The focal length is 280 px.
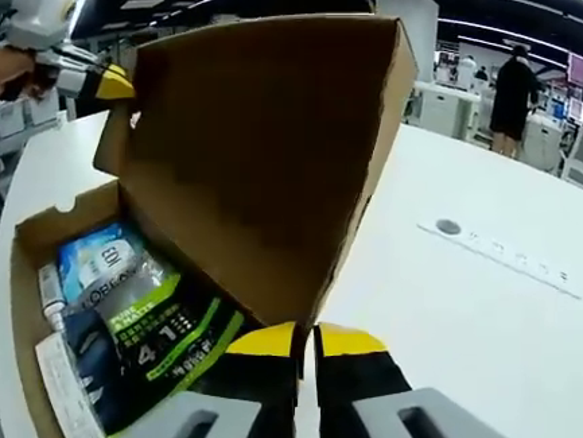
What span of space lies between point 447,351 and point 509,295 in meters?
0.127

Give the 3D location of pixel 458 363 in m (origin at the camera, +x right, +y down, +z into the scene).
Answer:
(0.147, 0.133, 0.200)

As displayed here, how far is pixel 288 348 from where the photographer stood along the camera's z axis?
0.089m

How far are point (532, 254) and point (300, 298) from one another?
39.7cm

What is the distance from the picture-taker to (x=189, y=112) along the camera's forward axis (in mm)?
213

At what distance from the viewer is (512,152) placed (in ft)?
6.338

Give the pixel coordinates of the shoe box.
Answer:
(264,152)

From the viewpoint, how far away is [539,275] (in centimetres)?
27.6

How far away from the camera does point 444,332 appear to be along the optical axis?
0.231m

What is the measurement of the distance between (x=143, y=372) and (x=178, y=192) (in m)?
0.141

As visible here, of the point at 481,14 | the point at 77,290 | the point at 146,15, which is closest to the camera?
the point at 77,290

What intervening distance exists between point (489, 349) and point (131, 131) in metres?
0.448

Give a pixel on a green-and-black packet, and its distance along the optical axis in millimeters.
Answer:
(171,337), 161 millimeters

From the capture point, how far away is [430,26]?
409.5 cm

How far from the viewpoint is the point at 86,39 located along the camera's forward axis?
168.94 inches

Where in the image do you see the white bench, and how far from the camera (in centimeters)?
(521, 311), 23.3 centimeters

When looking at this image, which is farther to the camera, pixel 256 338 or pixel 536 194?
pixel 536 194

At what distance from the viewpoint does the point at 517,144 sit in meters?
1.900

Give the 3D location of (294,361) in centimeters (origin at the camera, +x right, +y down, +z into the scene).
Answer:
(0.0, 4.5, 8.1)

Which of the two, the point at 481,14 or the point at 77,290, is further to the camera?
the point at 481,14
